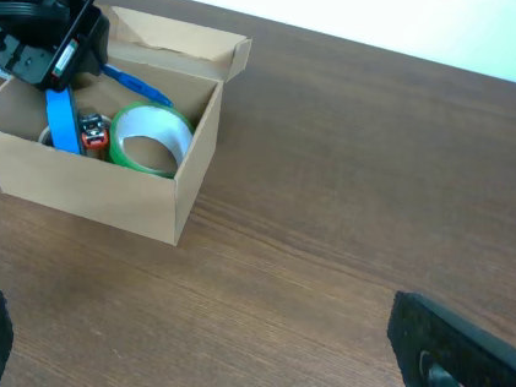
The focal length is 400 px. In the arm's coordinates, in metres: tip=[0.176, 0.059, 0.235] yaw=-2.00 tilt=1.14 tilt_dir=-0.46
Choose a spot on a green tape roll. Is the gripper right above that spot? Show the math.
Green tape roll: pixel (148, 139)
Going straight down, the gripper lands: below the image
Offset right in the image ≈ -0.049 m
Offset up in the image ≈ 0.279 m
Image right, in the arm's axes = (cos(yaw), sin(yaw)) = (cos(-2.00), sin(-2.00)) = (-0.416, -0.909)
Image up, in the arm's axes = (-sin(yaw), cos(yaw)) = (0.909, -0.416)
Move = offset right × image right + offset up × image up = -0.049 × (-0.416, -0.909) + 0.279 × (0.909, -0.416) = (0.274, -0.072) m
Target = tip + move = (0.176, 0.059) + (0.274, -0.072) = (0.450, -0.013) m
Distance to move = √(0.274² + (-0.072)²) = 0.283 m
Lined up (within 0.02 m)? 0.283 ≥ 0.02, so no
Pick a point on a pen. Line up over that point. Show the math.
Pen: pixel (136, 83)
Going straight down, the gripper lands: below the image
Offset right in the image ≈ -0.059 m
Offset up in the image ≈ 0.288 m
Image right, in the arm's axes = (cos(yaw), sin(yaw)) = (cos(-2.00), sin(-2.00)) = (-0.416, -0.909)
Image up, in the arm's axes = (-sin(yaw), cos(yaw)) = (0.909, -0.416)
Move = offset right × image right + offset up × image up = -0.059 × (-0.416, -0.909) + 0.288 × (0.909, -0.416) = (0.286, -0.066) m
Target = tip + move = (0.176, 0.059) + (0.286, -0.066) = (0.462, -0.007) m
Distance to move = √(0.286² + (-0.066)²) = 0.294 m
Already lined up (within 0.02 m)? 0.294 ≥ 0.02, so no
